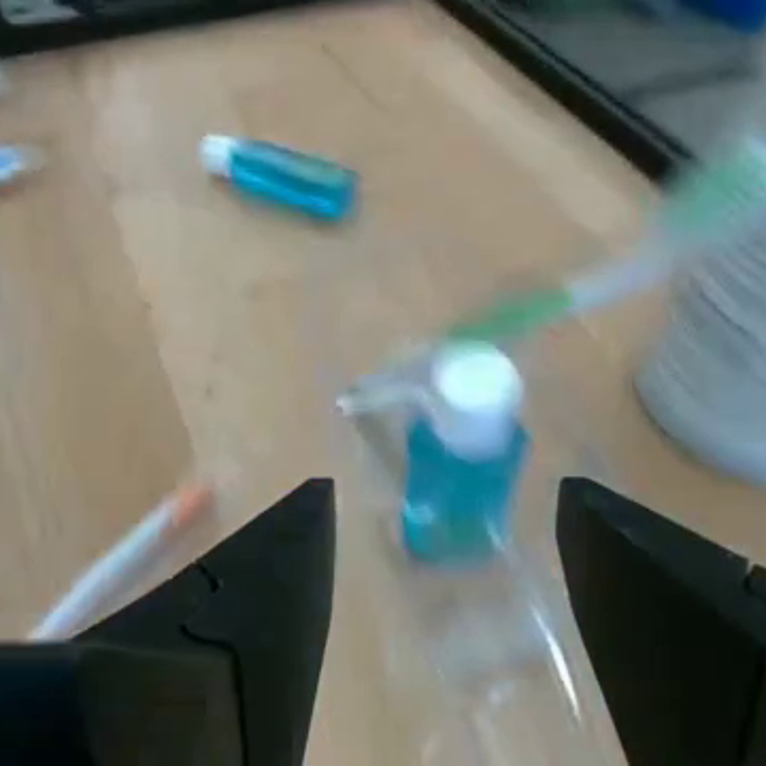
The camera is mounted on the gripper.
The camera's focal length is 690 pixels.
**Question:** Teleop check — nudging the hand 0.14 metres forward, would it still be short of the white cap located at x=473, y=403?
A: Yes
B: No
**Answer:** B

**Question:** Teleop check — nudging the hand 0.2 metres forward, would it still be short of the blue-bristled toothbrush located at x=5, y=162?
A: No
B: Yes
**Answer:** B

**Question:** To point directly at the blue-bristled toothbrush located at x=5, y=162, which way does the arm need to shift in the wrist camera view, upward or downward?
A: up
B: down
**Answer:** A

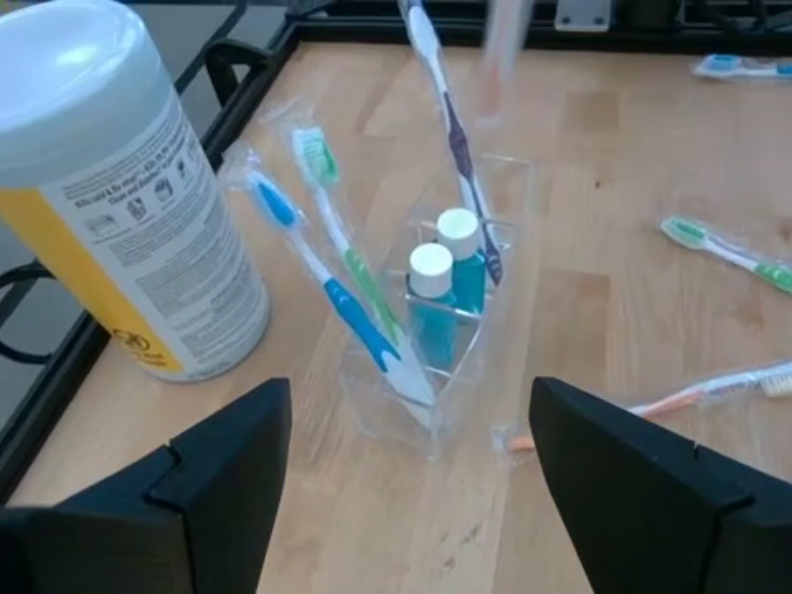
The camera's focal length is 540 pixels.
**Question:** Teleop check — nudging the hand 0.43 metres forward, would it still be short of the toothbrush located at x=682, y=230?
A: No
B: Yes
**Answer:** A

**Question:** Teleop check — nudging the hand 0.1 metres forward, would it still be short of the small blue bottle located at x=459, y=221?
A: Yes
B: No
**Answer:** A

**Question:** To point directly at the white cylinder located at x=45, y=108, which way does the arm need to shift in the wrist camera view, upward or downward?
A: up
B: down
**Answer:** A

